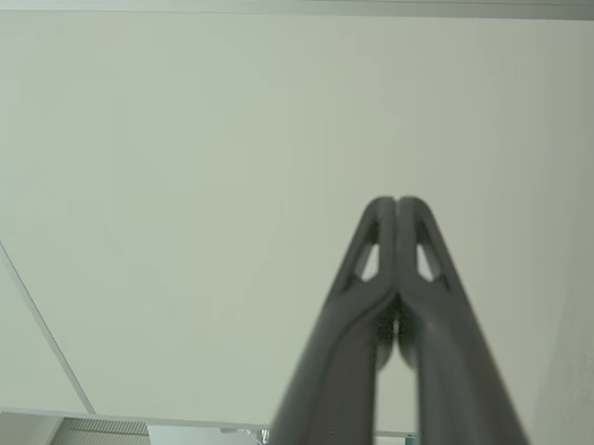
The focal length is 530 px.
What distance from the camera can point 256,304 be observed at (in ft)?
3.391

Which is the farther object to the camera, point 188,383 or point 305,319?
point 188,383

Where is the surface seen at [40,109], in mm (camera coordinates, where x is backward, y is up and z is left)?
(-859, 172, 378)

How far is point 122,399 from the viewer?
1.346 meters

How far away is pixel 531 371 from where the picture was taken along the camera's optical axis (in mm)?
992

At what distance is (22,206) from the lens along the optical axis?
100.4 centimetres

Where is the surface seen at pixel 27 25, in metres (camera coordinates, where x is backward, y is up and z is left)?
(-0.770, 0.270, 0.361)

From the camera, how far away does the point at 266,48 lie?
2.326ft

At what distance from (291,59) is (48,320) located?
2.671 feet

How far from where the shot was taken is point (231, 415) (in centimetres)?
128.6

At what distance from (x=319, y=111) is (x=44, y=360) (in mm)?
926

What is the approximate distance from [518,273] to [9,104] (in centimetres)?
84.2

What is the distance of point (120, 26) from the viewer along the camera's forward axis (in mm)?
738

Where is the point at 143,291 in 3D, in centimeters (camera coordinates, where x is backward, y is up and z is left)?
(-108.1, -12.8, 28.2)

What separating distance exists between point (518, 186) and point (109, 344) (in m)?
0.909

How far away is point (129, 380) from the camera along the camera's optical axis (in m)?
1.292

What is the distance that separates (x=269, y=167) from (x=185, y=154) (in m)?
0.131

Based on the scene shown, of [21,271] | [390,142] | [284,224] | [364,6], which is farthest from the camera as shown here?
[21,271]

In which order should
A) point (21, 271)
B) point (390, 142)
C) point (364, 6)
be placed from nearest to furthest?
1. point (364, 6)
2. point (390, 142)
3. point (21, 271)

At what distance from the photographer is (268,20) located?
683 mm

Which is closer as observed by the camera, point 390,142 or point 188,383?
point 390,142

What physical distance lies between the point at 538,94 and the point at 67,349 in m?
1.101

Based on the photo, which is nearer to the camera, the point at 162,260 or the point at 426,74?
the point at 426,74
